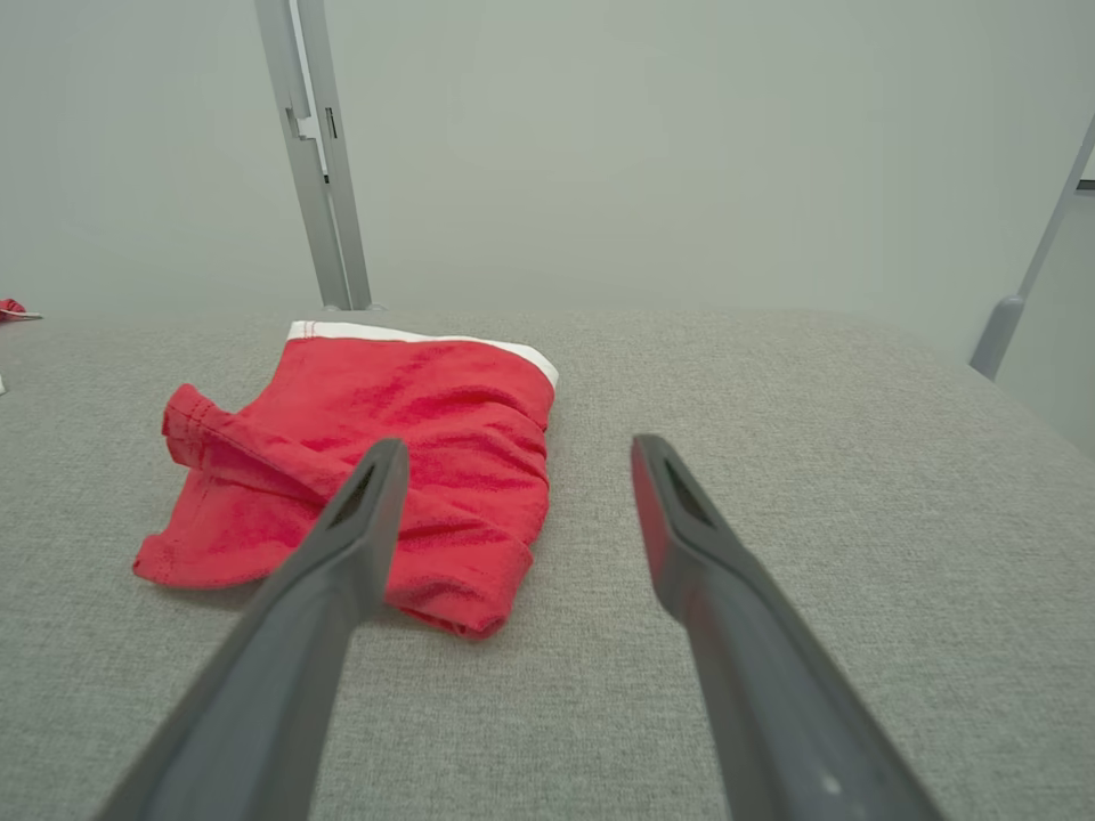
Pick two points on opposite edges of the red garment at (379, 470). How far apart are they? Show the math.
True size ~ 16.4 cm
Endpoints: (165, 434), (548, 500)
Size in pixels = sqrt((548 - 165)**2 + (500 - 434)**2) = 389 px
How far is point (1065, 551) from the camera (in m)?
0.248
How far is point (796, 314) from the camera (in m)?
0.480
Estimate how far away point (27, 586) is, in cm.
23.9
